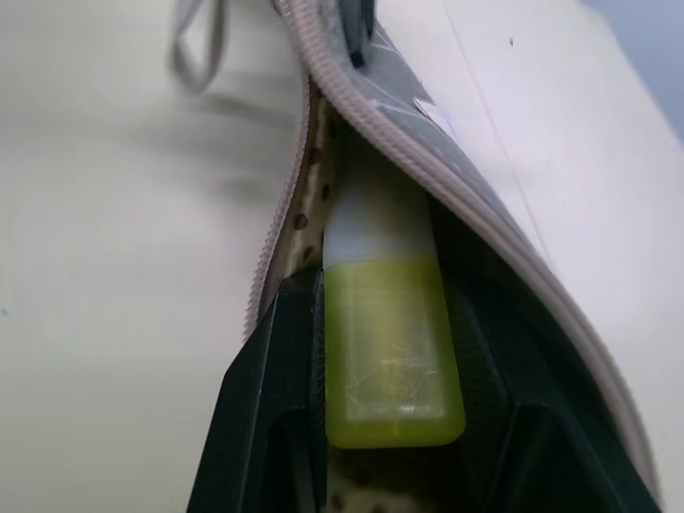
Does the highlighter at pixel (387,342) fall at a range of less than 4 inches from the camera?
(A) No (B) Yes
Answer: B
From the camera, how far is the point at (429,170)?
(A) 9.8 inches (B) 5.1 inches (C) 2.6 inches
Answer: C
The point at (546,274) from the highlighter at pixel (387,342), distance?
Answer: 1.1 inches
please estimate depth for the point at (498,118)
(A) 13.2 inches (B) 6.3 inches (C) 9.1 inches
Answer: A
